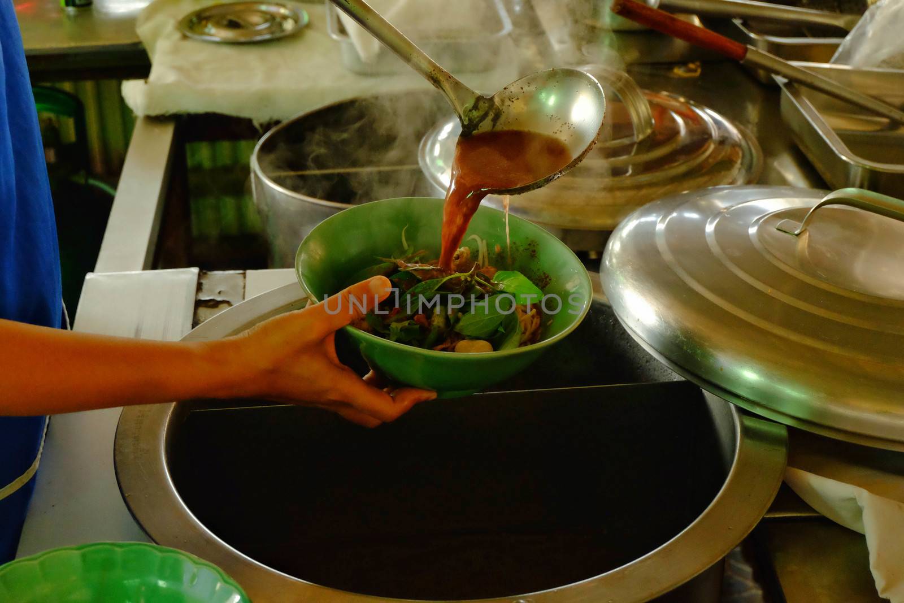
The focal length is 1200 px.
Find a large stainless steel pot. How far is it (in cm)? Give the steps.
Location: (338, 164)
Endpoints: (260, 211), (441, 100)
Size in the image = sqrt((441 - 260)^2 + (211 - 100)^2) = 212 px
Actual size: about 22.9 cm
Depth = focal length * actual size / size in the image = 1200 * 22.9 / 212 = 129.6 cm
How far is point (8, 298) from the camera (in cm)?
85.5
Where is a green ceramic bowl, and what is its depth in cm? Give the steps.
Location: (423, 232)
Endpoints: (298, 251), (583, 316)
Size in the image = sqrt((583 - 298)^2 + (316 - 251)^2) = 292 px
Actual size: about 21.0 cm
Depth = focal length * actual size / size in the image = 1200 * 21.0 / 292 = 86.3 cm
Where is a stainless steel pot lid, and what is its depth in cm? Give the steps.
Location: (624, 164)
Endpoints: (437, 186), (757, 146)
Size in the image = sqrt((757 - 437)^2 + (186 - 146)^2) = 322 px
Actual size: about 28.9 cm
Depth = focal length * actual size / size in the image = 1200 * 28.9 / 322 = 107.7 cm
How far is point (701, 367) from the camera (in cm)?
79.9
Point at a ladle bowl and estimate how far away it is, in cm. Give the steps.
Location: (551, 114)
Endpoints: (474, 133), (604, 95)
Size in the image = sqrt((604 - 474)^2 + (133 - 95)^2) = 135 px
Actual size: about 10.4 cm
Depth = focal length * actual size / size in the image = 1200 * 10.4 / 135 = 92.4 cm
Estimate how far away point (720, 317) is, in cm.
80.3
